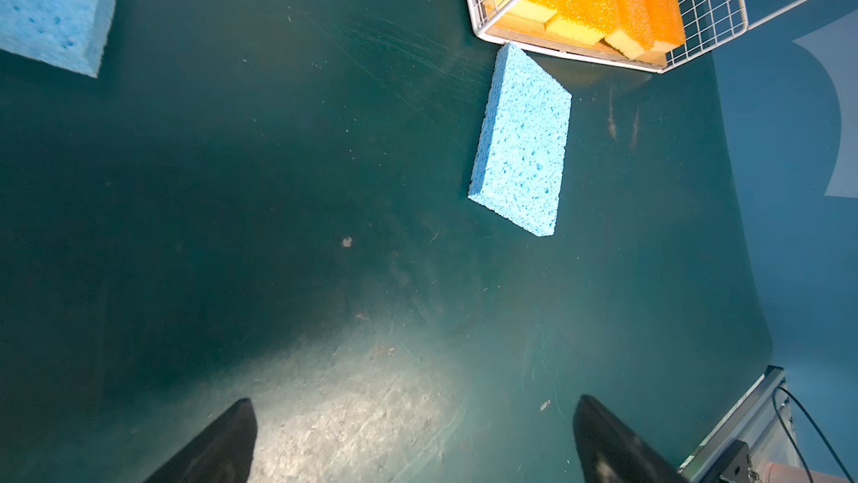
| the blue sponge at (516,179) distance (gripper tips) | 17.1 centimeters |
